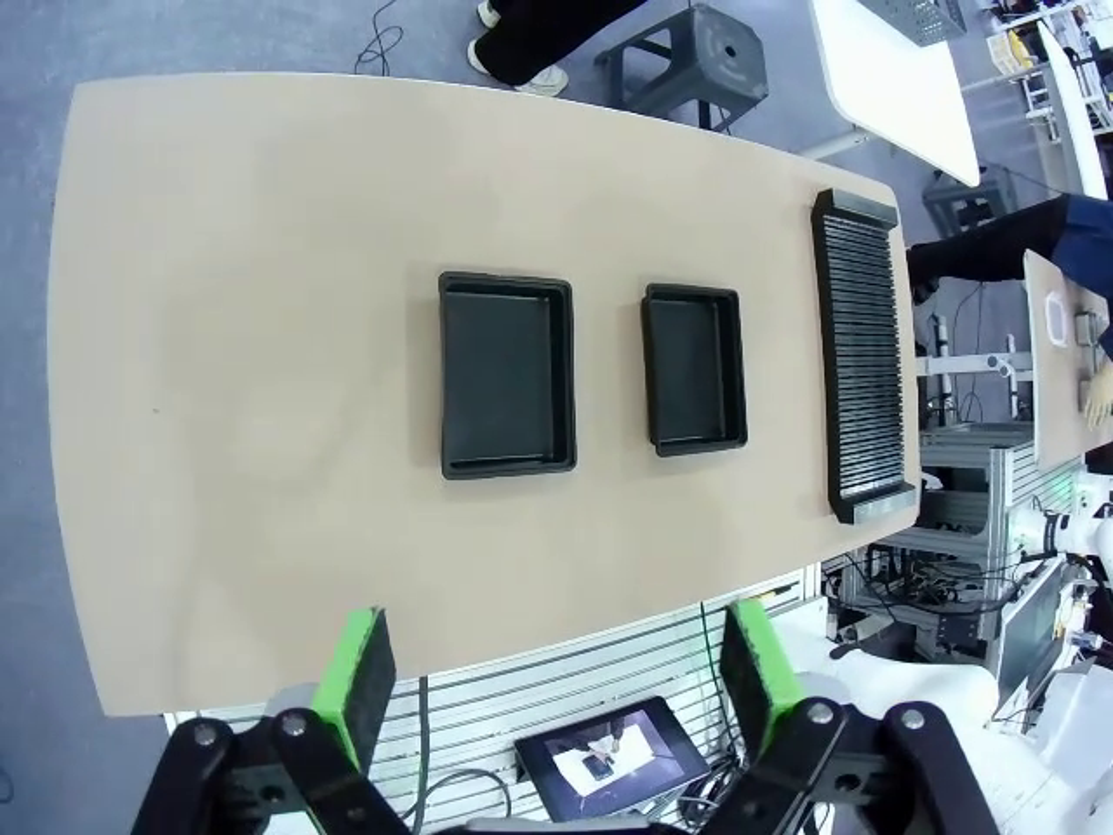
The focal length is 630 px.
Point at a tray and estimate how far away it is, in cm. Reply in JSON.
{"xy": [508, 418], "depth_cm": 61.8}
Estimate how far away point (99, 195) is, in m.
0.42
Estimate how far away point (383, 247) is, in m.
0.56
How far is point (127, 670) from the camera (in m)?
0.45
